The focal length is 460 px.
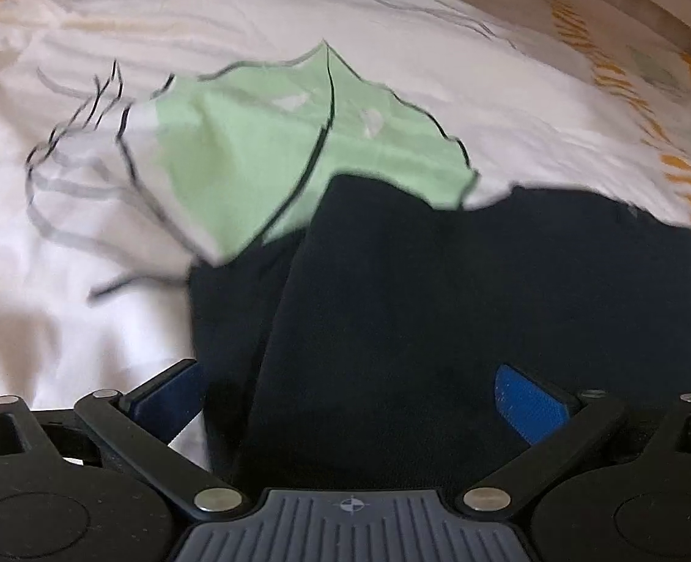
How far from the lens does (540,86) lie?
1.362 ft

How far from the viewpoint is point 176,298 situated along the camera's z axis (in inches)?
6.69

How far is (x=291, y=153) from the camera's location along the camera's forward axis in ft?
0.845

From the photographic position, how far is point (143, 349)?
0.501 ft

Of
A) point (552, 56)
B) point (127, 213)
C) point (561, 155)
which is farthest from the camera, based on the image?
point (552, 56)

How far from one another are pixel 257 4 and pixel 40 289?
337 millimetres

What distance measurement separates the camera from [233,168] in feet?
0.797

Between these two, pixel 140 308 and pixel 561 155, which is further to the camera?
pixel 561 155

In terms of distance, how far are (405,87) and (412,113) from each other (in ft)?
0.139

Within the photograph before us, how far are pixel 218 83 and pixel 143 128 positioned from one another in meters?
0.079

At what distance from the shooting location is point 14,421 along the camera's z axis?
0.243ft

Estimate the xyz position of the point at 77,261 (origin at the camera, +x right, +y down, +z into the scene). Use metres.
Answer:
(-0.110, -0.007, 0.164)

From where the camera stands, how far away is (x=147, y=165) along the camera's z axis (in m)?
0.215

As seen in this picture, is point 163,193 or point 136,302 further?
point 163,193

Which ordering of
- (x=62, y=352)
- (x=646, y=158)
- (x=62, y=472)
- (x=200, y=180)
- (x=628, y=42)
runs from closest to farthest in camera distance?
(x=62, y=472) → (x=62, y=352) → (x=200, y=180) → (x=646, y=158) → (x=628, y=42)

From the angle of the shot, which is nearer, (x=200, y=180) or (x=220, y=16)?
(x=200, y=180)

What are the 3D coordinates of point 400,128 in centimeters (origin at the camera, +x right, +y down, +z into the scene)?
(4.0, -11.1, 31.9)

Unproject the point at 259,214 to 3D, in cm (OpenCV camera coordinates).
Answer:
(-4.4, -3.4, 23.0)

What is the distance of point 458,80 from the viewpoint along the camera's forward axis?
38.7 cm

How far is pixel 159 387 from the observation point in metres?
0.108

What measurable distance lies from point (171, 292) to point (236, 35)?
279 mm

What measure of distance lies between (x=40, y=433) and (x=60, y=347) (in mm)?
89

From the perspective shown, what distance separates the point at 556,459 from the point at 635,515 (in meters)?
0.021
